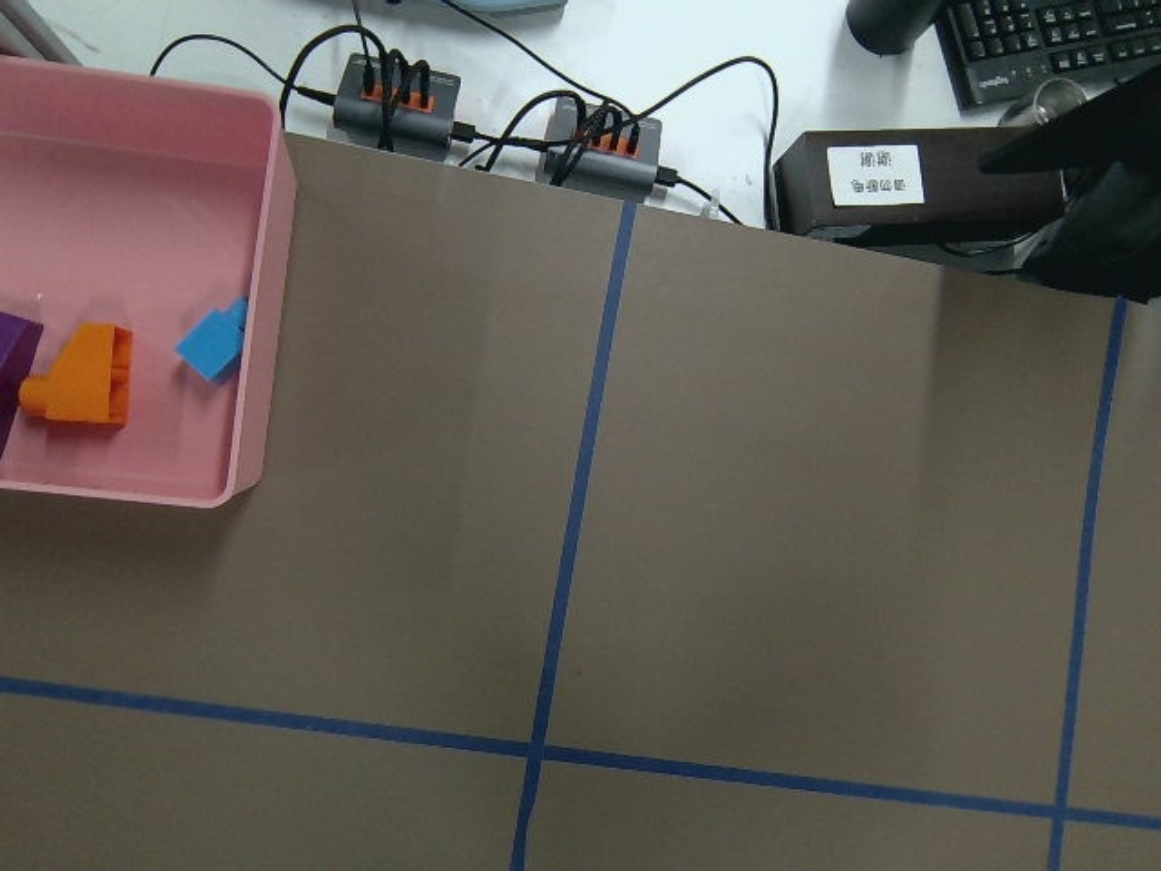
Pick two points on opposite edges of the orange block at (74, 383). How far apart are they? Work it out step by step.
Actual size: about 5.7 cm
Endpoints: (71, 420), (79, 329)
Apparent size = sqrt((79 - 71)^2 + (420 - 329)^2) = 91 px
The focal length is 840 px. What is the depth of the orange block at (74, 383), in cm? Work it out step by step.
Depth = focal length * actual size / apparent size = 840 * 5.7 / 91 = 52.6 cm
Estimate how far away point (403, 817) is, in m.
0.565
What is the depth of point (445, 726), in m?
0.574
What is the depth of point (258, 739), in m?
0.556
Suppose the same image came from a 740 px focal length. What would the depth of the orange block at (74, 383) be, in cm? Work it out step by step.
Depth = focal length * actual size / apparent size = 740 * 5.7 / 91 = 46.4 cm
